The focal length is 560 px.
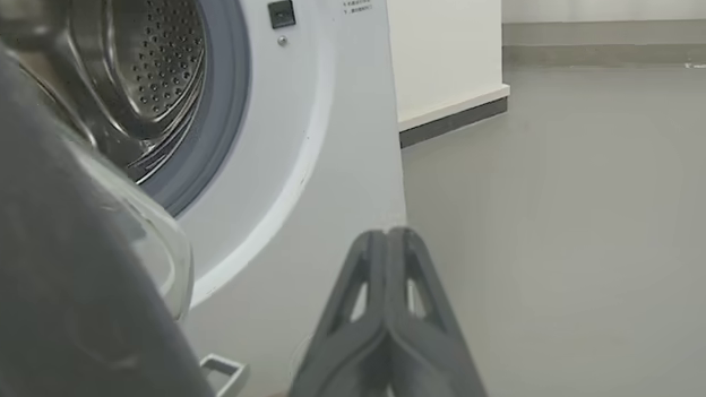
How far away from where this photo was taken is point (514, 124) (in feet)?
4.485

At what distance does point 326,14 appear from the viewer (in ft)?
1.627

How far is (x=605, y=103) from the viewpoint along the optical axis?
140.5 centimetres

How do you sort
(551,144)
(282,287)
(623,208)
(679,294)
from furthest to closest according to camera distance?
(551,144) > (623,208) > (679,294) > (282,287)

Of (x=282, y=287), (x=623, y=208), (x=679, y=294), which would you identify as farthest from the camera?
(x=623, y=208)

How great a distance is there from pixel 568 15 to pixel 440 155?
0.959 meters

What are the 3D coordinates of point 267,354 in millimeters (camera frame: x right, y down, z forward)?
(-92, 171, 618)

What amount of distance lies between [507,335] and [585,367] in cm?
11.6

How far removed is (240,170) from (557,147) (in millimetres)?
905

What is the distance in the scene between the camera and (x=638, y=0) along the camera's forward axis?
1.758m

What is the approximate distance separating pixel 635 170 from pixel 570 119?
28.3 centimetres

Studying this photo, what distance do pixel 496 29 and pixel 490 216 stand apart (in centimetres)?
53.6

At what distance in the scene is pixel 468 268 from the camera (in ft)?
3.003

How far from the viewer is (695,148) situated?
1144mm

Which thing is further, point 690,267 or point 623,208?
point 623,208

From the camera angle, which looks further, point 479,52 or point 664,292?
point 479,52

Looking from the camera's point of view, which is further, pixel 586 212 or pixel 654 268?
pixel 586 212

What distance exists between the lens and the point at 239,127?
521 millimetres

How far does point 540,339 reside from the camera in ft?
2.489

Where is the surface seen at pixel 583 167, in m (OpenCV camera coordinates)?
(0.494, -0.067, 1.143)

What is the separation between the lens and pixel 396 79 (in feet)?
4.094

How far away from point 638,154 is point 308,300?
2.942ft

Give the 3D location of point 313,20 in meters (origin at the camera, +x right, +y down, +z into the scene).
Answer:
(-0.034, -0.160, 0.506)
